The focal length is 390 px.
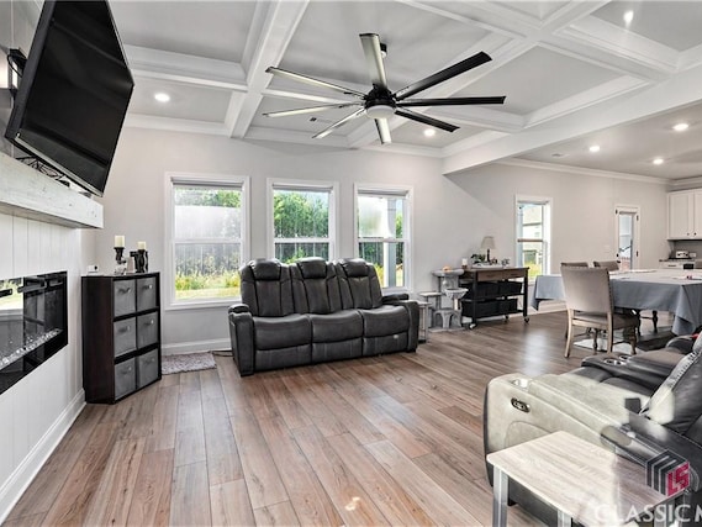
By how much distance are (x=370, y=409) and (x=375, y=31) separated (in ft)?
9.36

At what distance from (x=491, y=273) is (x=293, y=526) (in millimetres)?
5170

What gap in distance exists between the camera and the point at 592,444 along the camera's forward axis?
1.35m

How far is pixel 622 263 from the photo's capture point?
811cm

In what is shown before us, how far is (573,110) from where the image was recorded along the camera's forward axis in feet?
13.9

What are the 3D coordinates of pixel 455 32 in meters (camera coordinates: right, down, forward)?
(0.79, -1.73, 2.94)

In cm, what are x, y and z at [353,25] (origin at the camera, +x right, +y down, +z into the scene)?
(2, -173, 285)

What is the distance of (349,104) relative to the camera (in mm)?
2936

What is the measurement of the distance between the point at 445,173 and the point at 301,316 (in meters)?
3.61

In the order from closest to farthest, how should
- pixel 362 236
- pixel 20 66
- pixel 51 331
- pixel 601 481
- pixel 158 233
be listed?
1. pixel 601 481
2. pixel 20 66
3. pixel 51 331
4. pixel 158 233
5. pixel 362 236

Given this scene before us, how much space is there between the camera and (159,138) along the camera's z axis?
4.68 metres

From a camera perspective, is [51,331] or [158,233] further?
[158,233]

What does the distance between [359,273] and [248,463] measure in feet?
10.1

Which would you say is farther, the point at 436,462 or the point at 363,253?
the point at 363,253

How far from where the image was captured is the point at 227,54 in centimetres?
329

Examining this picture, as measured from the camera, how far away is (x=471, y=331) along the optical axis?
19.2 ft

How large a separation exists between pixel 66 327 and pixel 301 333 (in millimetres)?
2006

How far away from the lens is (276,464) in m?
2.25

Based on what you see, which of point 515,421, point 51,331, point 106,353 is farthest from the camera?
point 106,353

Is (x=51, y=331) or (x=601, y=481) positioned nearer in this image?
(x=601, y=481)

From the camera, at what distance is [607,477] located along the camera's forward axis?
1149 mm

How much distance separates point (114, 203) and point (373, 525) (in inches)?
171

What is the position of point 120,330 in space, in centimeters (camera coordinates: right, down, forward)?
(-191, 55, 326)
